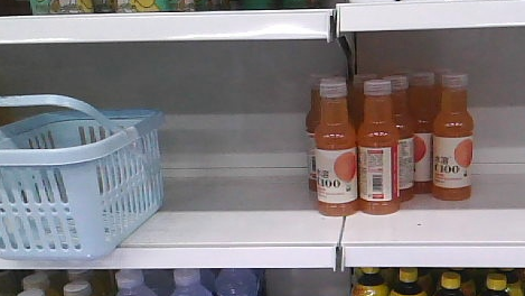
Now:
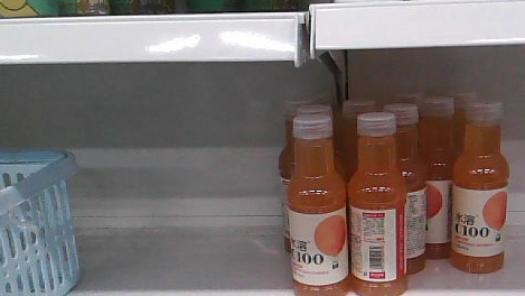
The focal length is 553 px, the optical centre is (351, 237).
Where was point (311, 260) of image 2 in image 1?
[332, 184]
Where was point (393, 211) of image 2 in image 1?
[389, 149]
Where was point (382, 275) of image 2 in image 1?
[381, 196]
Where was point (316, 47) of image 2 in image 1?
[340, 30]
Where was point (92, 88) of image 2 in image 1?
[164, 68]
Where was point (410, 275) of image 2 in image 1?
[401, 202]
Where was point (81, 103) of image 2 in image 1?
[155, 80]
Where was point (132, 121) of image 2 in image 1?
[193, 93]
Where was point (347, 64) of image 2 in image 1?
[356, 50]
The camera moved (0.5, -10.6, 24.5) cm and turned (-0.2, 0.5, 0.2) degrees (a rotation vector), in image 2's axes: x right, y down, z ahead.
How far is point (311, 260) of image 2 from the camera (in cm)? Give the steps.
In image 1: (332, 184)
Lens distortion: small
With the camera's turn undone = (332, 184) rotated by (0.2, -0.5, -0.2) degrees = (327, 182)
Shift in y = 182 − 260 = -78 px
Pixels from centre = 182 − 237 = -55 px
Depth = (focal length × move down − pixels from centre × move ahead) ÷ shift = (553 × (-10.6) − (-55) × 24.5) ÷ (-78) = (-5861.8 − (-1347.5)) ÷ (-78) = -4514.3 ÷ (-78) = 57.9 cm
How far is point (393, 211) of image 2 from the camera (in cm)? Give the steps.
In image 1: (389, 149)
Lens distortion: small
With the camera's turn undone = (389, 149) rotated by (0.2, -0.5, -0.2) degrees = (384, 147)
Shift in y = 147 − 211 = -64 px
Pixels from centre = 147 − 237 = -90 px
Depth = (focal length × move down − pixels from centre × move ahead) ÷ shift = (553 × (-10.6) − (-90) × 24.5) ÷ (-64) = (-5861.8 − (-2205)) ÷ (-64) = -3656.8 ÷ (-64) = 57.1 cm
